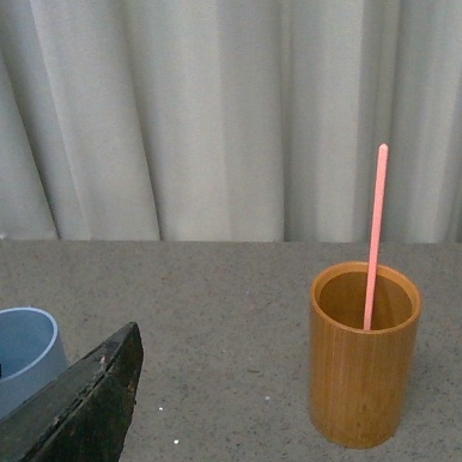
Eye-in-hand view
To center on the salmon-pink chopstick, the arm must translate right.
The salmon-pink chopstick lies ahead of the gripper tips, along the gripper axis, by 233 millimeters.
